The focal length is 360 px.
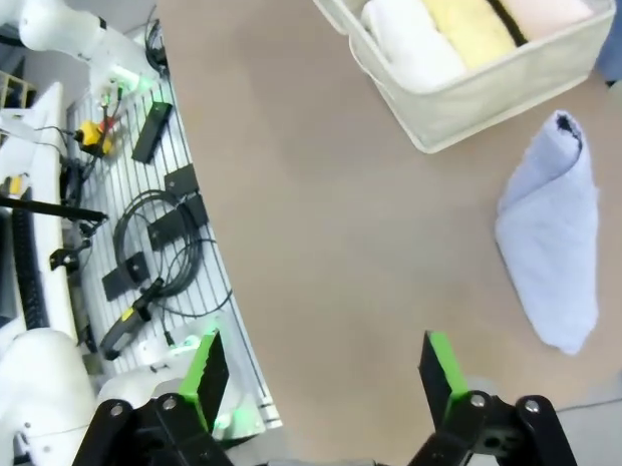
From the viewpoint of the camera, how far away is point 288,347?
451 millimetres

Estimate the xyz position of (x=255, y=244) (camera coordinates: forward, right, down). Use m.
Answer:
(0.485, -0.075, 0.015)

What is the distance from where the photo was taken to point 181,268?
2.257ft

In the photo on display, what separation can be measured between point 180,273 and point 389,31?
565 millimetres

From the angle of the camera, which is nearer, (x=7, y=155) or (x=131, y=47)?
(x=131, y=47)

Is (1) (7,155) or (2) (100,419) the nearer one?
(2) (100,419)

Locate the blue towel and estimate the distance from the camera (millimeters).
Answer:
[551, 245], 268 millimeters

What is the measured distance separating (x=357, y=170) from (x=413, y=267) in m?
0.138

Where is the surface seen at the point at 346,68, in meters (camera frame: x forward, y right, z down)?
(0.473, 0.049, -0.231)

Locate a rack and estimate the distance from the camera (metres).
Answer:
[144,223], 0.738 metres

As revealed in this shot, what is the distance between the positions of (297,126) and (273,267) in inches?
7.64

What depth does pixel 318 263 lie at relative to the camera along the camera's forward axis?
452mm

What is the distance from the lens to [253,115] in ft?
1.689

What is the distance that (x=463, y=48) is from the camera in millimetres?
347

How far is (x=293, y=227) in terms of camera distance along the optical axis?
46.9 cm

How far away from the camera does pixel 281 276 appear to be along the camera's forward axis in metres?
0.466

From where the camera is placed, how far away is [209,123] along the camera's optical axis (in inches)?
21.34

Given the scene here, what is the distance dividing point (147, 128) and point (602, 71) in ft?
2.915

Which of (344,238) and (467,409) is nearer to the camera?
(467,409)
